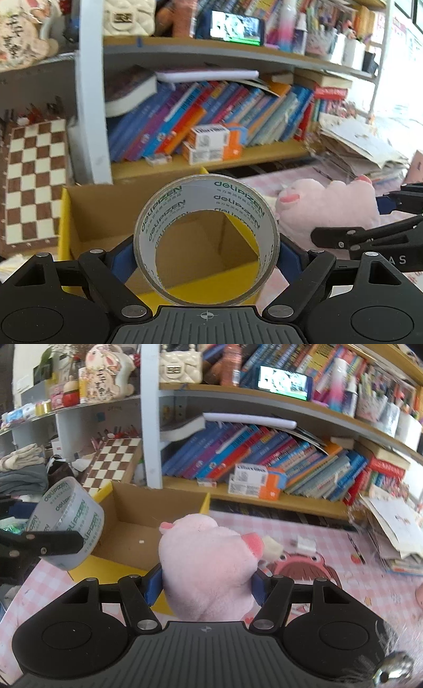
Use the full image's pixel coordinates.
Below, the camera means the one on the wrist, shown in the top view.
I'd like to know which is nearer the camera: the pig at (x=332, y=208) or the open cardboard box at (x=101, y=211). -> The pig.
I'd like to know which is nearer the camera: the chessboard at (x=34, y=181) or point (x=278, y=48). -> The chessboard at (x=34, y=181).
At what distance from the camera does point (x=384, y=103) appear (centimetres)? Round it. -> 142 cm.
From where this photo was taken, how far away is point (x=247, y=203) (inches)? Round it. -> 6 in.
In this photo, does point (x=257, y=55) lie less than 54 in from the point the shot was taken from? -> Yes.
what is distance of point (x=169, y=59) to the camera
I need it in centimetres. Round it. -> 68 cm.
